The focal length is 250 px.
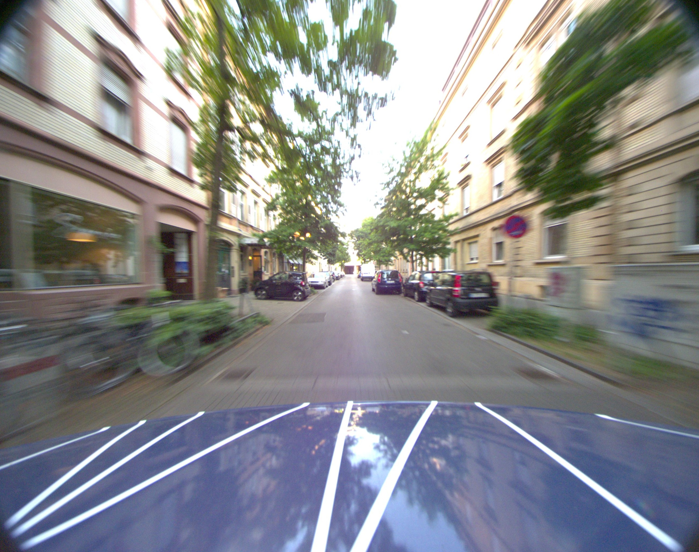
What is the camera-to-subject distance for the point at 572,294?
15.6 feet

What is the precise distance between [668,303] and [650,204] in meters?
4.55

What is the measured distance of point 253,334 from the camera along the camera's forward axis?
6.54 meters

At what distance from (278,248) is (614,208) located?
54.0 feet

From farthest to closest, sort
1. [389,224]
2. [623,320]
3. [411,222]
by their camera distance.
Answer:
[411,222] > [389,224] > [623,320]

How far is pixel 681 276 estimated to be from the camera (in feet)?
12.0

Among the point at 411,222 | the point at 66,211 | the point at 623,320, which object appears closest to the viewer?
the point at 623,320

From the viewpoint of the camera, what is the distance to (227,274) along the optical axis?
1470 cm

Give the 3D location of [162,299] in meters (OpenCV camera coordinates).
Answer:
(-6.33, 0.79, 8.45)

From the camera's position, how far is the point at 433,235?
14.5 m

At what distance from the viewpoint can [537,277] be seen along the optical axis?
34.4 ft

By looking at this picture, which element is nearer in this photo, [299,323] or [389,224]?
[299,323]

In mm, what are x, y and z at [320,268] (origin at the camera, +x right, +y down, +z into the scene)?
(-6257, -1677, 53008)

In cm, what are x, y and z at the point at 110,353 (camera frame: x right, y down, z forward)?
(-321, 105, 335)

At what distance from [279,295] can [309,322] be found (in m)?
4.99

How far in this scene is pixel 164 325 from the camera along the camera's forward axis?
12.3 ft

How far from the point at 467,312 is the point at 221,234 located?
12.4 m

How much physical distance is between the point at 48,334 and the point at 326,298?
12328mm

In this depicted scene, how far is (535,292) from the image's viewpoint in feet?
34.3

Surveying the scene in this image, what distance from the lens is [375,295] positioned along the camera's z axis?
1560 centimetres

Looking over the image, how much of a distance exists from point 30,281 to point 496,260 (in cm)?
1781

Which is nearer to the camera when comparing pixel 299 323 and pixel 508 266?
pixel 299 323

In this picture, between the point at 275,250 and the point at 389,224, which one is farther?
the point at 275,250
